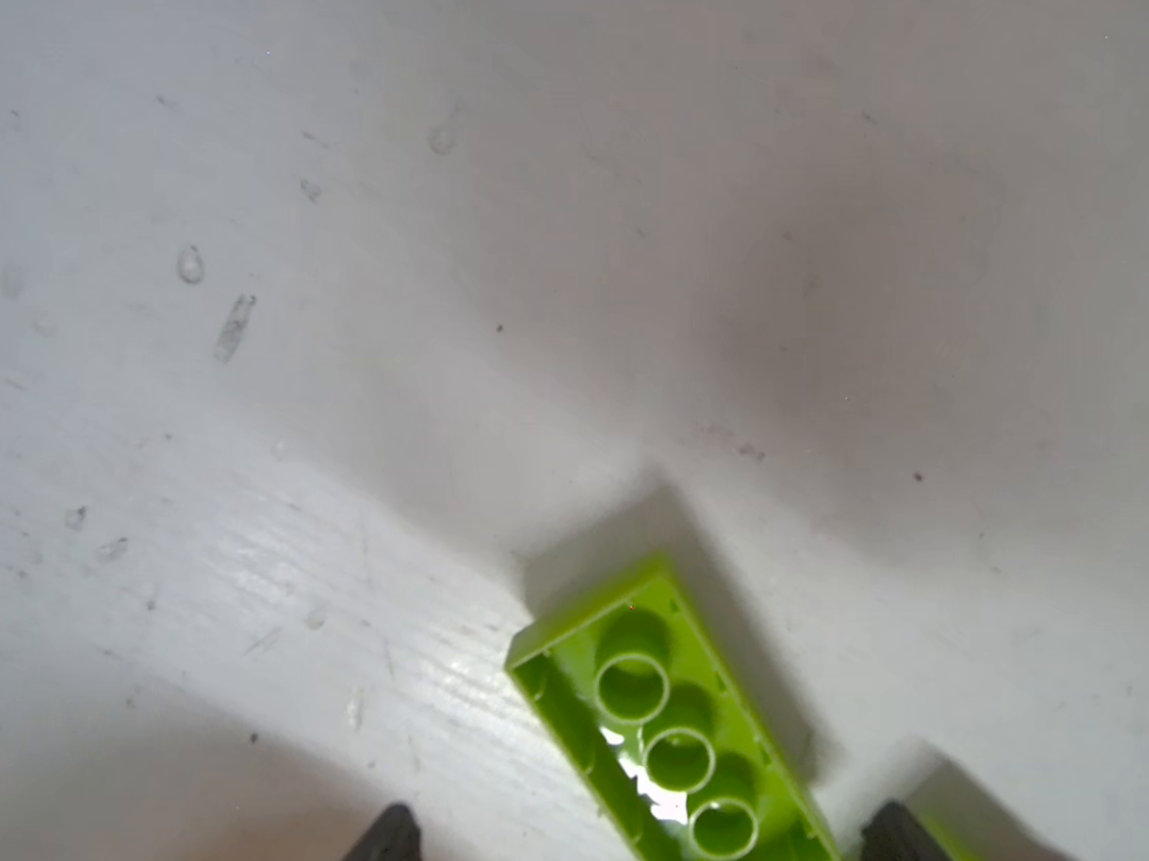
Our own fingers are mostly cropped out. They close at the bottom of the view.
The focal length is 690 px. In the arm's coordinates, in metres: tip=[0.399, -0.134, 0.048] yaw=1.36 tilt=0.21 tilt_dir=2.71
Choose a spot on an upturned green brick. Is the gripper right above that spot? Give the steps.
Upturned green brick: at (671, 749)
Where the gripper would land: (627, 720)
Offset right in the picture: about 0.008 m
Offset up in the picture: about -0.009 m
Picture right, in the arm's axes = (cos(yaw), sin(yaw)) = (cos(1.36), sin(1.36)) = (0.209, 0.978)
Picture up, in the arm's axes = (-sin(yaw), cos(yaw)) = (-0.978, 0.209)
Move = offset right * picture right + offset up * picture up = 0.008 * (0.209, 0.978) + (-0.009) * (-0.978, 0.209) = (0.010, 0.006) m
Goal = tip + move = (0.399, -0.134) + (0.010, 0.006) = (0.409, -0.128) m
Length of the move = sqrt(0.010^2 + 0.006^2) = 0.012 m
Lined up (within 0.02 m)? 0.012 < 0.02, so yes
